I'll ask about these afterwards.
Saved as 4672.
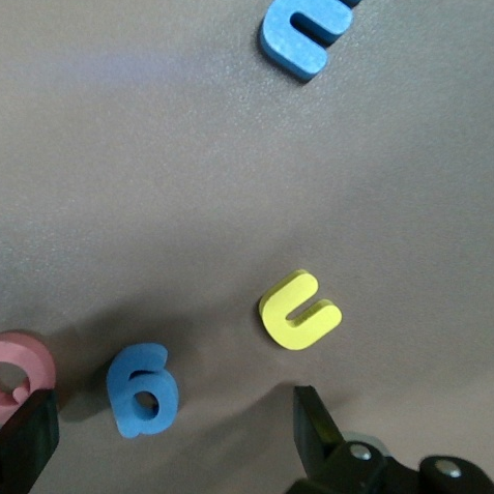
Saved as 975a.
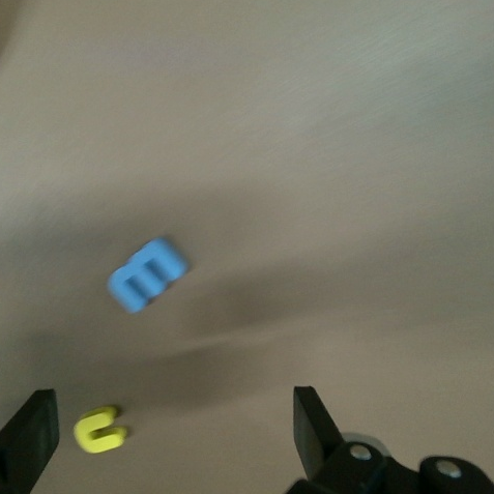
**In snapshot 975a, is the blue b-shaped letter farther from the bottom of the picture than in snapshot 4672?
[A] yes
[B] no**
A

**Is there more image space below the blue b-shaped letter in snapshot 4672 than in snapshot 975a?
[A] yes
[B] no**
B

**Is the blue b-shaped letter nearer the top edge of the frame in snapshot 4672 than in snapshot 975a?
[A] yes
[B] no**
B

